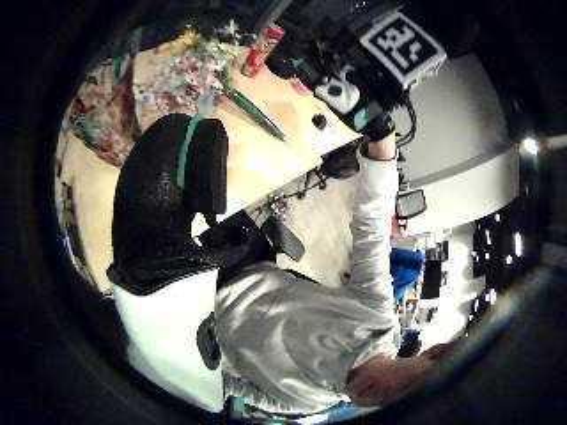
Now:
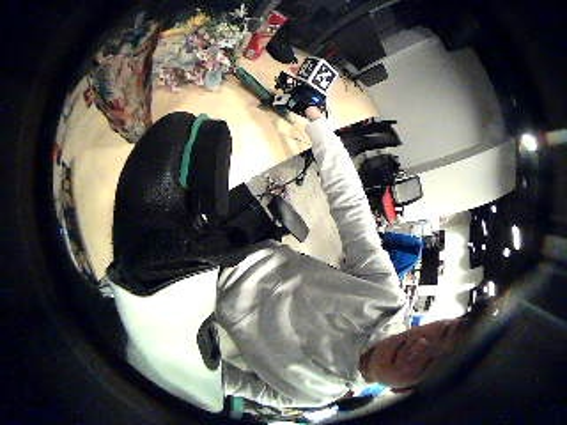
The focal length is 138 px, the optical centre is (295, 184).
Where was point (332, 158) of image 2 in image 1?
moved
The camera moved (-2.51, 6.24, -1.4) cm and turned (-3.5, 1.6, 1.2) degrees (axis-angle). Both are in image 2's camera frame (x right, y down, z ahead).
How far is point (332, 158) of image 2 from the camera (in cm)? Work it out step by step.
Match in image 1: it moved, so can't triangulate
Depth ~ 36.9 cm
